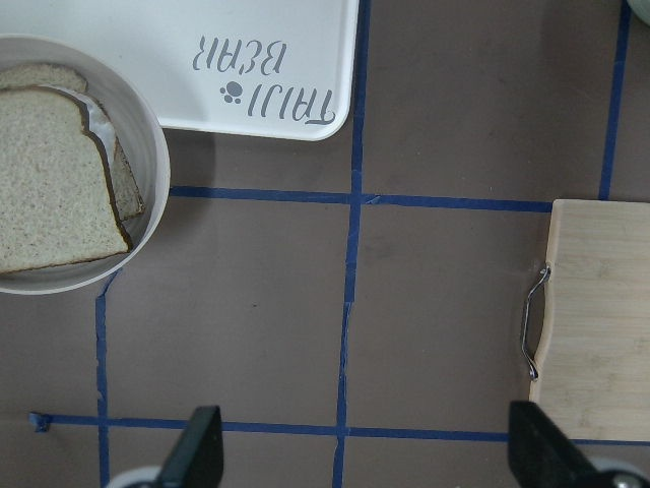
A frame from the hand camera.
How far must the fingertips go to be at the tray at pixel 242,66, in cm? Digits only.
35.5
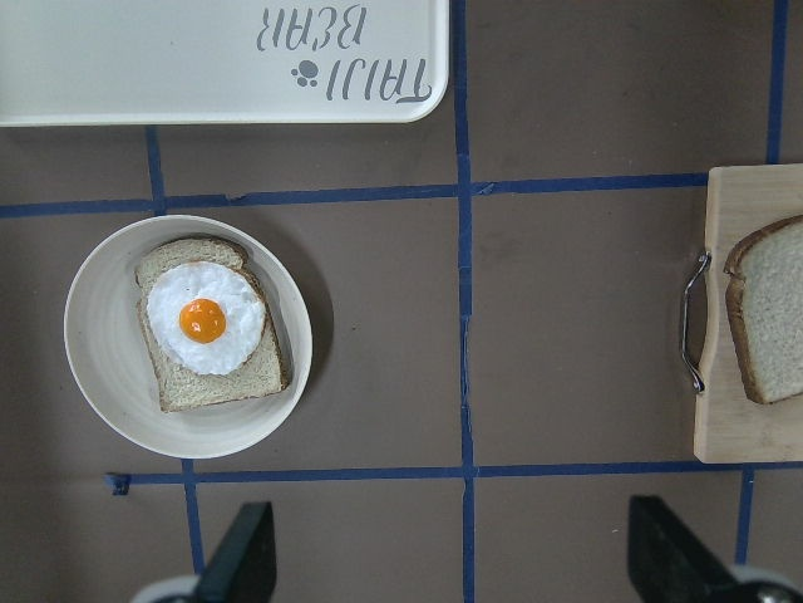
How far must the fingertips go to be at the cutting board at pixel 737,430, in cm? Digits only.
40.7
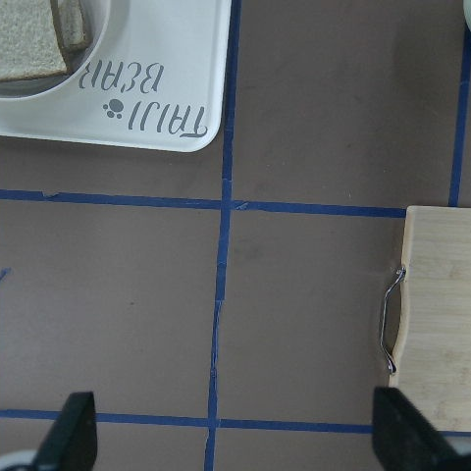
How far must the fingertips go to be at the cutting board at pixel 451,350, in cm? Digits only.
41.0
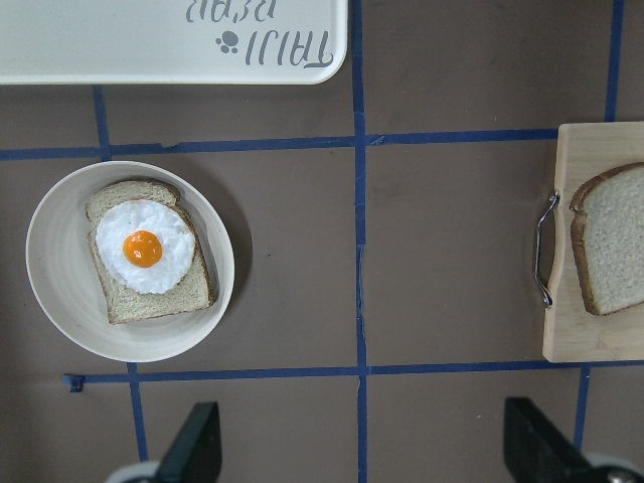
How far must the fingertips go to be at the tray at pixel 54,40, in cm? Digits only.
44.0
